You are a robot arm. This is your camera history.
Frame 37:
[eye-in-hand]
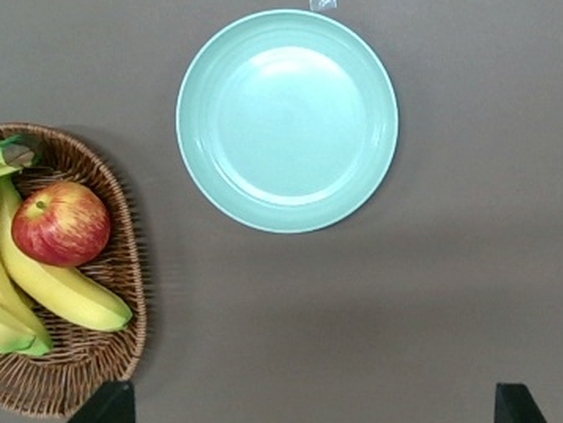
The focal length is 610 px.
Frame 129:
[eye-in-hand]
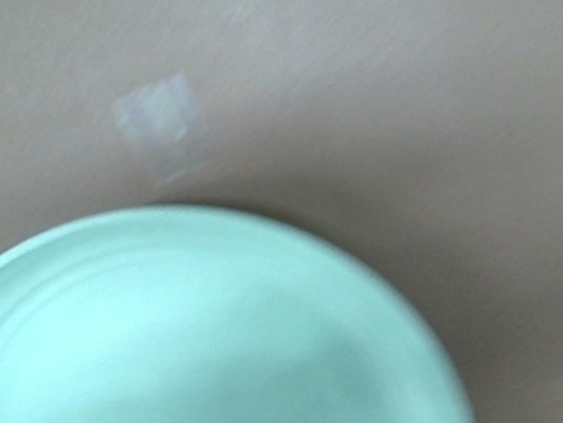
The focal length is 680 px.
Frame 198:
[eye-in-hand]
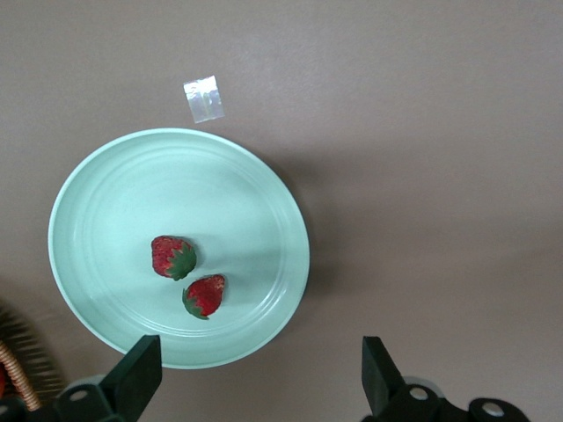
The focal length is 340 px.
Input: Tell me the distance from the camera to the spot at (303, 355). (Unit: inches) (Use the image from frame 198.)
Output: The spot at (303, 355) sits 12.4 inches from the camera.
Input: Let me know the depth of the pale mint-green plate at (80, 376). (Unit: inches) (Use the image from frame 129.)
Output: The camera is separated from the pale mint-green plate at (80, 376) by 9.1 inches.
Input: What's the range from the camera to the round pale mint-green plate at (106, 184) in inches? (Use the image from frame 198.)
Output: The estimated depth of the round pale mint-green plate at (106, 184) from the camera is 10.2 inches.
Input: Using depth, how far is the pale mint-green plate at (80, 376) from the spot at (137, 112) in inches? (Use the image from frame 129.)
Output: A straight line from the pale mint-green plate at (80, 376) to the spot at (137, 112) would be 3.6 inches long.
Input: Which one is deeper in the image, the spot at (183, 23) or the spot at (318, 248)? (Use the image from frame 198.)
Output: Between the spot at (318, 248) and the spot at (183, 23), the more distant from the lens is the spot at (318, 248).
